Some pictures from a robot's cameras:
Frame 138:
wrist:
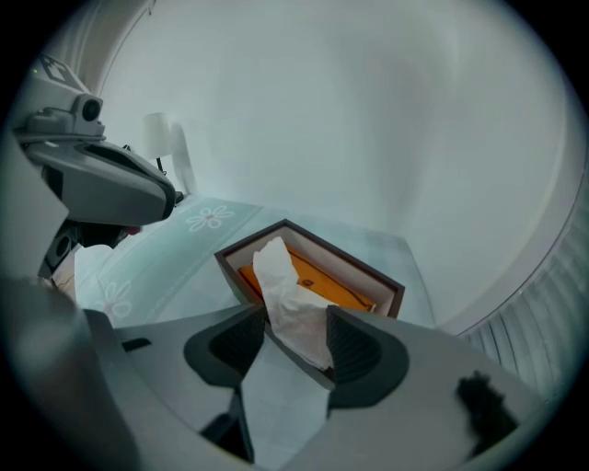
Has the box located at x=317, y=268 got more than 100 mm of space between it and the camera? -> yes
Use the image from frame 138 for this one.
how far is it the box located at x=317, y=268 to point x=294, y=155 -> ~300 mm
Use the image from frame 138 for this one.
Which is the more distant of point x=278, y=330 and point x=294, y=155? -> Point x=294, y=155 is more distant.
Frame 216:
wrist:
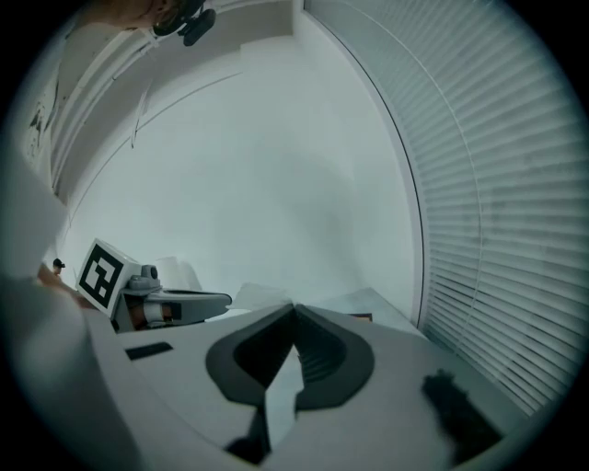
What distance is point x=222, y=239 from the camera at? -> Point x=222, y=239 sits about 589 mm away.
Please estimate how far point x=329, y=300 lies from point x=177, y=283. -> About 709 mm apart.
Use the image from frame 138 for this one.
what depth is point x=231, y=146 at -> Close to 378 mm.
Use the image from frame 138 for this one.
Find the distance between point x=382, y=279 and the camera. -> Somewhere near 151 mm.
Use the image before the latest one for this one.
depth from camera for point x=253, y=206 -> Point x=253, y=206 sits about 462 mm away.
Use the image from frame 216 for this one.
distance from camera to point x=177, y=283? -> Approximately 502 mm.
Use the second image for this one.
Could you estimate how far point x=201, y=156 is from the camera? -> Close to 565 mm.
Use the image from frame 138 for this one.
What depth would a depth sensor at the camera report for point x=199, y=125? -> Close to 361 mm.
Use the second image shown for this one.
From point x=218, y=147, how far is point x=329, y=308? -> The distance is about 900 mm.
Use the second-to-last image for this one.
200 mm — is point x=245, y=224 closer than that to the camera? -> no
